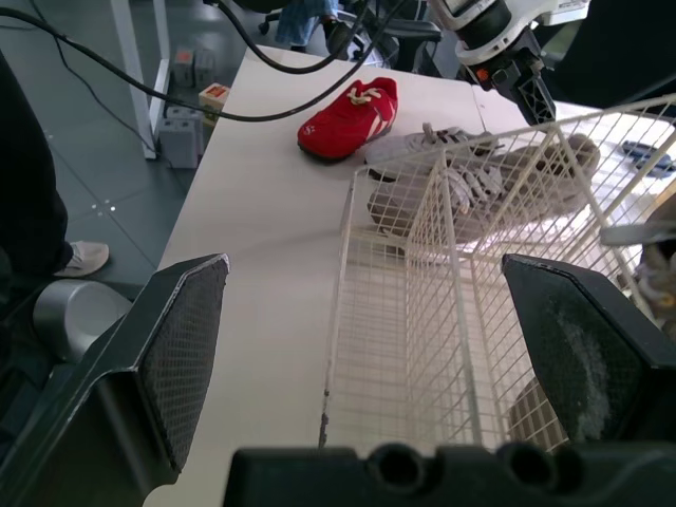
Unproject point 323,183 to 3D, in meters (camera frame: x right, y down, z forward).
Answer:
(-0.015, -0.078, 0.486)

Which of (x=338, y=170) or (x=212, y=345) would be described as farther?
(x=338, y=170)

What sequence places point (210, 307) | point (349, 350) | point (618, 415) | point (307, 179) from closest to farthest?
point (618, 415), point (210, 307), point (349, 350), point (307, 179)

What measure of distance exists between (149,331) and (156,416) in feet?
0.04

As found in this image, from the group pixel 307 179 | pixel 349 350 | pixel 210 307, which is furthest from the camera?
pixel 307 179

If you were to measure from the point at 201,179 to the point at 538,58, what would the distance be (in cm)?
36.2

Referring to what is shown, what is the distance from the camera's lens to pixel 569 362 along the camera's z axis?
73 millimetres

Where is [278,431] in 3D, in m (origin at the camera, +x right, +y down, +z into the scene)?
(-0.042, 0.134, 0.300)

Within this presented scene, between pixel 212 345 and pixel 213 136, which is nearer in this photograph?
pixel 212 345

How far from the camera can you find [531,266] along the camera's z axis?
0.09 m

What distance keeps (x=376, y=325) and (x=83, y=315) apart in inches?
12.35

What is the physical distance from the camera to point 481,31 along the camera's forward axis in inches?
14.54

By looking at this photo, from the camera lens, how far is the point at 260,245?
414mm

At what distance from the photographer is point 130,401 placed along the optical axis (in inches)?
2.37

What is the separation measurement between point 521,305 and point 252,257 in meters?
0.33

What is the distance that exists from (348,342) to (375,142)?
0.26 m

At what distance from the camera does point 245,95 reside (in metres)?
0.58

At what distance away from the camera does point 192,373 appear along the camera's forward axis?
0.08m

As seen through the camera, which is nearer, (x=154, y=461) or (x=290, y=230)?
(x=154, y=461)

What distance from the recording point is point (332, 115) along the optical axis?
1.679ft

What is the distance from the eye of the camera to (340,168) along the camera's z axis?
50.7cm

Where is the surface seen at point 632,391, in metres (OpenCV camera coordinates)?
(0.044, 0.021, 0.060)

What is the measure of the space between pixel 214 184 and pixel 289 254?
0.13 m
